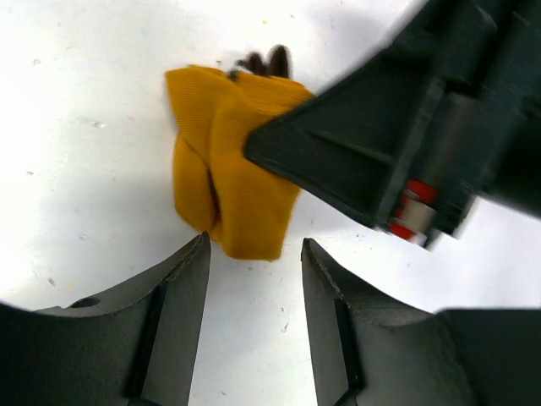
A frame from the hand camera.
Straight-line range from the fingertips to the mustard sock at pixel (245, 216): 1 inch.
